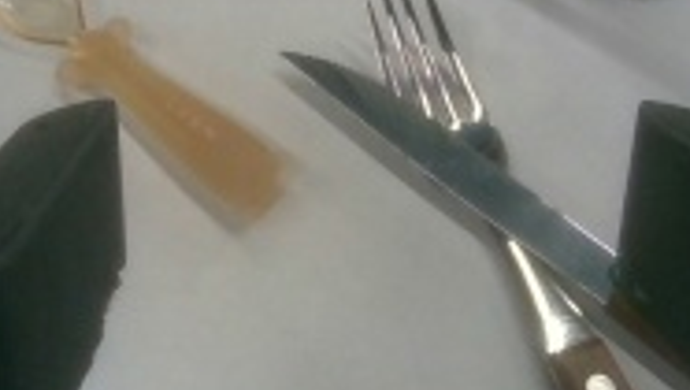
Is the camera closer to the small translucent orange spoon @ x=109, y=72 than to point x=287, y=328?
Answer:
No.
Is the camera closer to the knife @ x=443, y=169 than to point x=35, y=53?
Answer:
Yes.
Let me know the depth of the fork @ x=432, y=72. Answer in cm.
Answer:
That's 23.1 centimetres.
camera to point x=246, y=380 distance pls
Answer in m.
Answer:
Approximately 0.193 metres.
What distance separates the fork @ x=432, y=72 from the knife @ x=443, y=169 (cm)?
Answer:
That's roughly 3.4 centimetres.
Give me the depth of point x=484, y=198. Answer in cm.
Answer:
Close to 20.5 centimetres.
